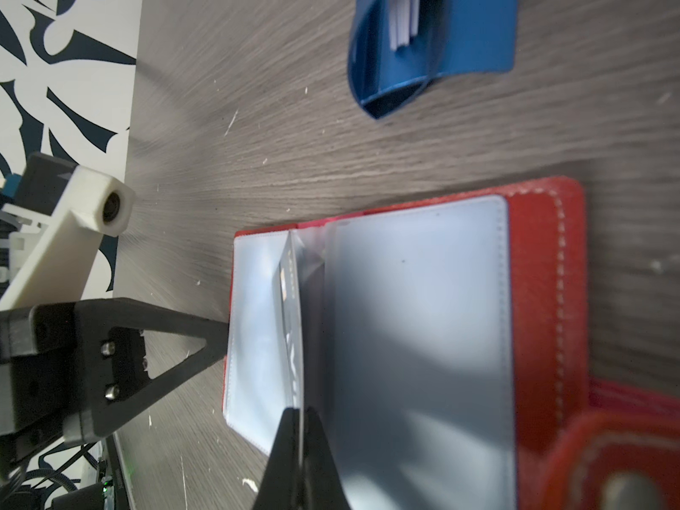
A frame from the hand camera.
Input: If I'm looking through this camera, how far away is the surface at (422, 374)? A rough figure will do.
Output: 8 cm
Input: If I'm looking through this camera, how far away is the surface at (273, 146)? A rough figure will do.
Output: 16 cm
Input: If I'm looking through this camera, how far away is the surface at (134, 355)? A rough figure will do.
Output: 15 cm
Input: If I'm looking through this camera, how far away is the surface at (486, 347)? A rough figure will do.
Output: 7 cm
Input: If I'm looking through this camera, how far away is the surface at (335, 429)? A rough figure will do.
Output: 10 cm
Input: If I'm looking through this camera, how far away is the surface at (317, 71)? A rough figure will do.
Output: 14 cm
